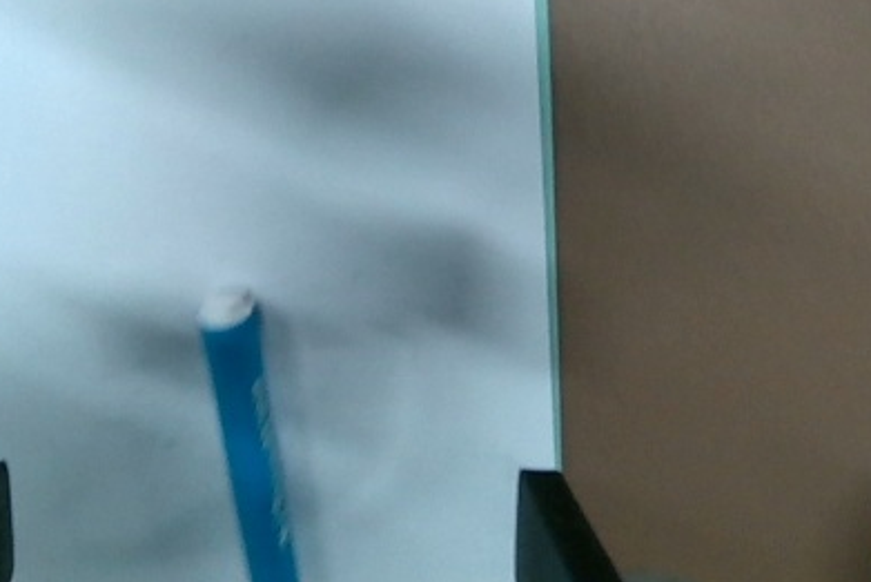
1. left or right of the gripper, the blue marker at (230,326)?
Left.
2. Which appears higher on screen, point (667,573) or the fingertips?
The fingertips.
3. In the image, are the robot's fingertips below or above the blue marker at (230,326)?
Below.
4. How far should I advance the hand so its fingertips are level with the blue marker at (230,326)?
0.073 meters.
